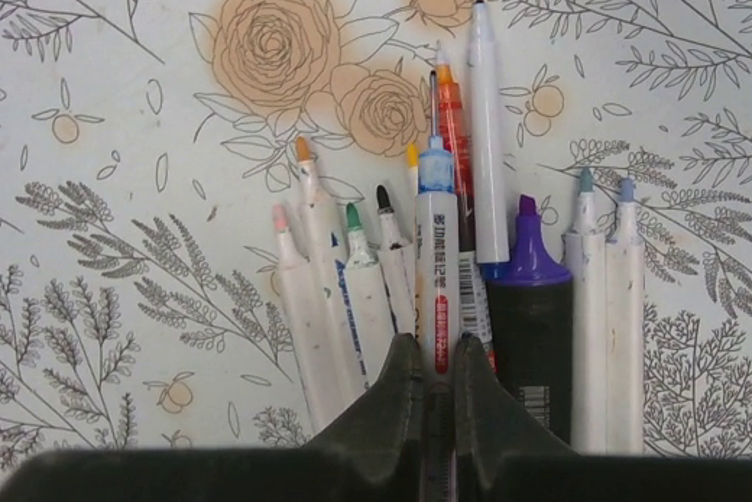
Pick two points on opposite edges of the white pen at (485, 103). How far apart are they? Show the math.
Actual size ≈ 8.4 cm
Edge pixels: (480, 0), (494, 276)
Apparent size = √((494 − 480)² + (276 − 0)²) = 276 px
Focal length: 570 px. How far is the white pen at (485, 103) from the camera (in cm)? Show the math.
Distance = focal length × actual size ÷ apparent size = 570 × 8.4 ÷ 276 = 17.3 cm
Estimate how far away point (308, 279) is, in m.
0.19
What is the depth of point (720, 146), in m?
0.18
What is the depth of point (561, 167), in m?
0.18
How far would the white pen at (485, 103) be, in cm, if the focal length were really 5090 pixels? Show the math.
Distance = focal length × actual size ÷ apparent size = 5090 × 8.4 ÷ 276 = 154.9 cm
